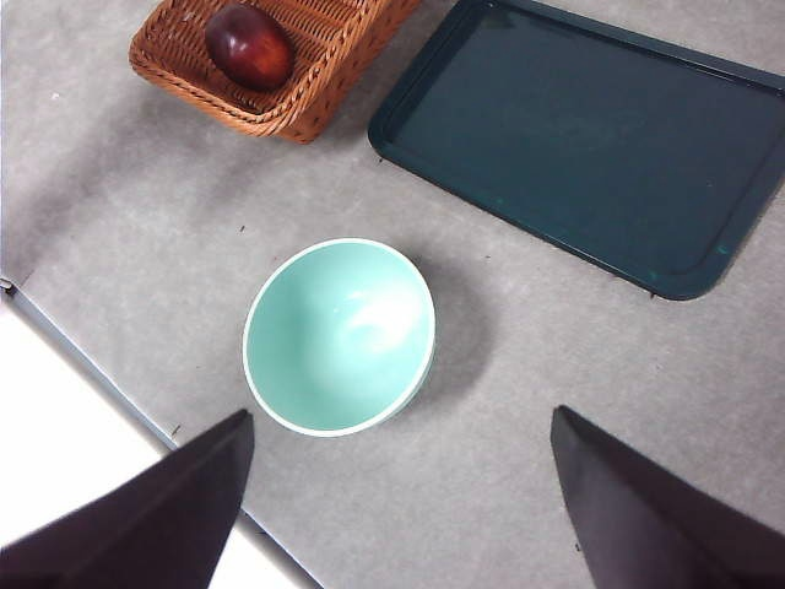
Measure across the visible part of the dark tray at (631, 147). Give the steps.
Real size ≈ 26.8 cm
Edges: (428, 42), (763, 207)
Apparent size = sqrt((763 - 428)^2 + (207 - 42)^2) = 373 px
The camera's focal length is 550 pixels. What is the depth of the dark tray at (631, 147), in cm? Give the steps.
Depth = focal length * real size / apparent size = 550 * 26.8 / 373 = 39.5 cm
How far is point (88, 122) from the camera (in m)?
0.534
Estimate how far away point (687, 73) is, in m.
0.372
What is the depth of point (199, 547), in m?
0.097
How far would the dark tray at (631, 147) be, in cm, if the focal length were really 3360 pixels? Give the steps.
Depth = focal length * real size / apparent size = 3360 * 26.8 / 373 = 241.4 cm
